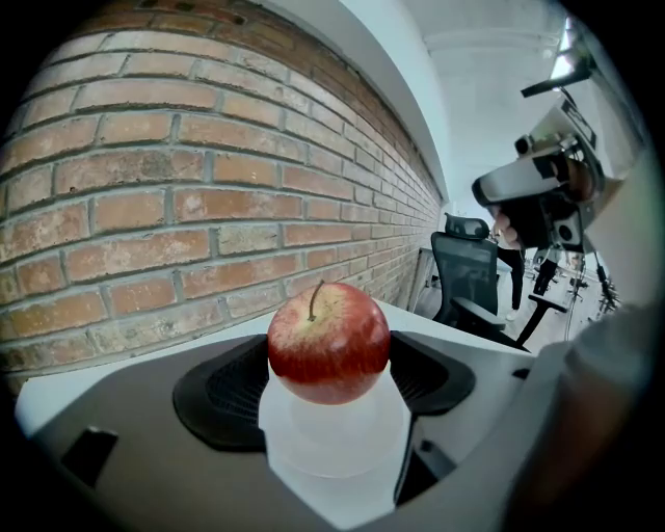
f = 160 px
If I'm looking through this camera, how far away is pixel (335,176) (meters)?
0.366 m, roughly.
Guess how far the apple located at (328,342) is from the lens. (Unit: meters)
The depth is 0.064 m.
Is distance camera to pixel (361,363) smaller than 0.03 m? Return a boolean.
false
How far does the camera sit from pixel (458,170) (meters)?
It's 1.750 m away.
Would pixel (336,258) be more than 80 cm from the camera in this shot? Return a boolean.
false
